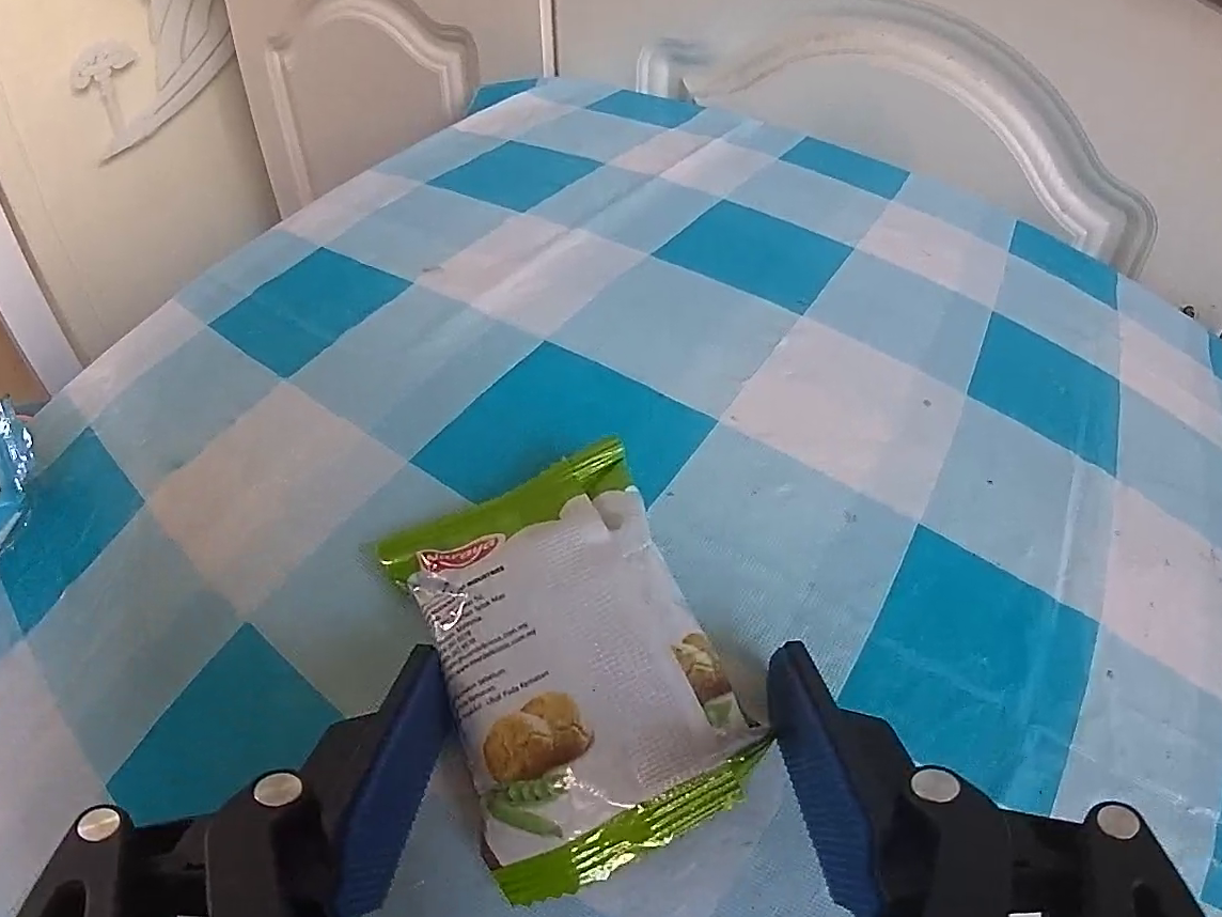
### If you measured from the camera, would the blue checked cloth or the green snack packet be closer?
The green snack packet.

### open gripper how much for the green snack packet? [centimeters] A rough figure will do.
5cm.

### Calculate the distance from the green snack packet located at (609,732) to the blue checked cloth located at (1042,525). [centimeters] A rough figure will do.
13cm.

